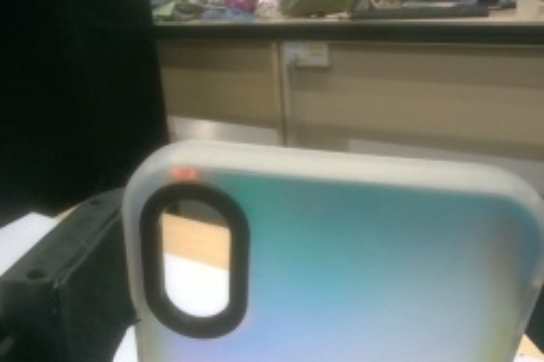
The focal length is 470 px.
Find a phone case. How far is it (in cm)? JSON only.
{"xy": [395, 249], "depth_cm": 7.6}
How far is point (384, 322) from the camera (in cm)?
8.1
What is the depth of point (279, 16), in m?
1.718
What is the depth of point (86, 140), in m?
1.522
